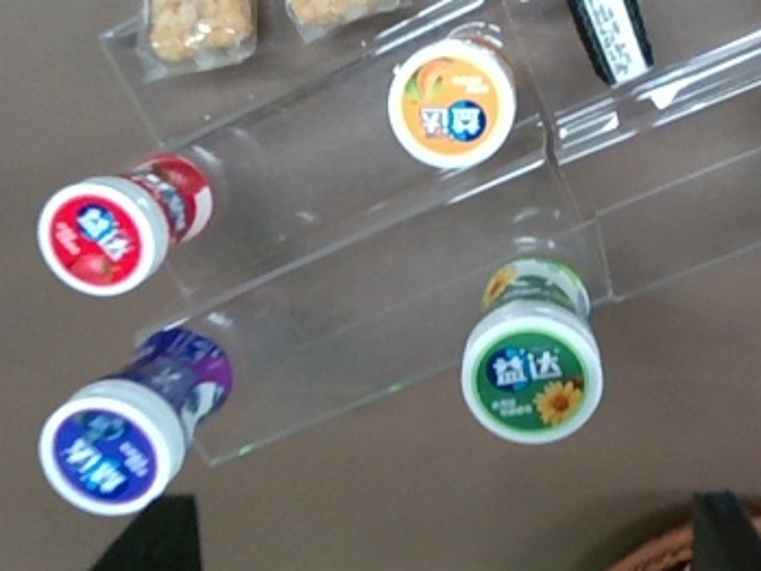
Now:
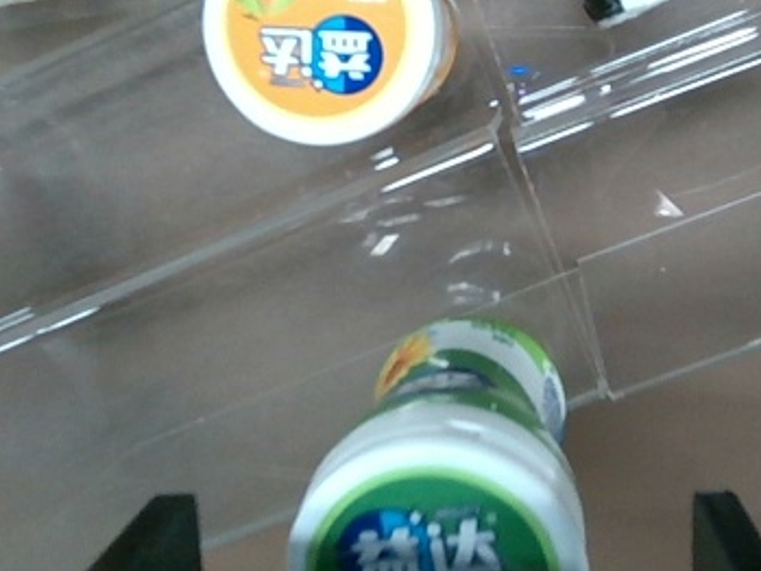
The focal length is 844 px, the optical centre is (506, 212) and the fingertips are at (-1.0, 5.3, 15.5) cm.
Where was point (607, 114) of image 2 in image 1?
[610, 140]
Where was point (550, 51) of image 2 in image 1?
[571, 76]
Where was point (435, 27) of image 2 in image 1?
[512, 99]
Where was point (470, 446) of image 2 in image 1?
[545, 318]
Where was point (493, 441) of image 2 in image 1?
[556, 316]
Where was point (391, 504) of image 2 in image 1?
[510, 345]
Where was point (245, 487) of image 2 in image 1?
[406, 356]
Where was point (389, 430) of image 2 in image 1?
[506, 313]
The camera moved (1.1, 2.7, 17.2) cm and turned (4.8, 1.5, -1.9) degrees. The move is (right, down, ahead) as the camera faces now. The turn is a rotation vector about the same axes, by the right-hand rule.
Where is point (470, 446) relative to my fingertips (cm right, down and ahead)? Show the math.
Match in image 1: (545, 318)
Lens distortion: small
Without the rotation = (545, 318) rotated by (-4.8, -1.5, 1.9) degrees = (519, 392)
Parallax in y = 392 - 446 = -54 px
Pixels from centre = 392 - 212 = 180 px
Depth = (focal length * move down - pixels from centre * move ahead) / parallax = (844 * 2.7 - 180 * 17.2) / (-54) = (2278.8 - 3096) / (-54) = -817.2 / (-54) = 15.1 cm
Right of the camera = (x - centre x) * depth / focal length = (470 - 506) * 15.1 / 844 = -0.6 cm
Down from the camera = (y - centre y) * depth / focal length = (446 - 212) * 15.1 / 844 = 4.2 cm
Offset = (right, down, depth) - fingertips = (-0.6, 4.2, 15.1) - (-1.0, 5.3, 15.5) = (0.4, -1.1, -0.4) cm
Is that point where the fingertips would close? maybe
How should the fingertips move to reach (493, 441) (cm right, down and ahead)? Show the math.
Match in image 1: (556, 316)
Lens distortion: small
Without the rotation = (556, 316) rotated by (-4.8, -1.5, 1.9) degrees = (530, 390)
Parallax in y = 390 - 441 = -51 px
Pixels from centre = 390 - 212 = 178 px
Depth = (focal length * move down - pixels from centre * move ahead) / parallax = (844 * 2.7 - 178 * 17.2) / (-51) = (2278.8 - 3061.6) / (-51) = -782.8 / (-51) = 15.3 cm
Right of the camera = (x - centre x) * depth / focal length = (493 - 506) * 15.3 / 844 = -0.2 cm
Down from the camera = (y - centre y) * depth / focal length = (441 - 212) * 15.3 / 844 = 4.2 cm
Offset = (right, down, depth) - fingertips = (-0.2, 4.2, 15.3) - (-1.0, 5.3, 15.5) = (0.8, -1.1, -0.2) cm
Is that point where the fingertips would close? maybe
